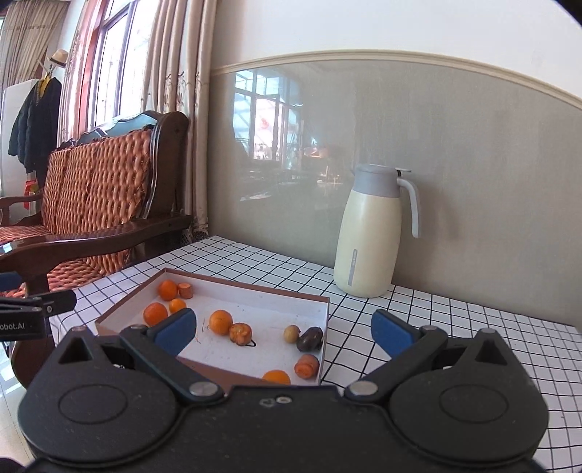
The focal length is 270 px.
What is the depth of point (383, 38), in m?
0.508
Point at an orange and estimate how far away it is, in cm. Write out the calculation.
Pixel: (276, 376)
Endpoints: (263, 374), (290, 378)
Apparent span = √((290 − 263)² + (378 − 374)²) = 27 px
Actual span ≈ 3.3 cm
Depth = focal length × actual span ÷ apparent span = 270 × 3.3 ÷ 27 = 33.0 cm
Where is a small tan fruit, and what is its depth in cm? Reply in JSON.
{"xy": [291, 333], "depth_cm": 41.4}
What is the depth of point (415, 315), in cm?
50.0
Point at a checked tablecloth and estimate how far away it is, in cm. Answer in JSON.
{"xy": [454, 327], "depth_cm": 45.3}
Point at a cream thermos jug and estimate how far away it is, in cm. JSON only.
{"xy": [370, 233], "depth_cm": 51.9}
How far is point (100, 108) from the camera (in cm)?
155.8
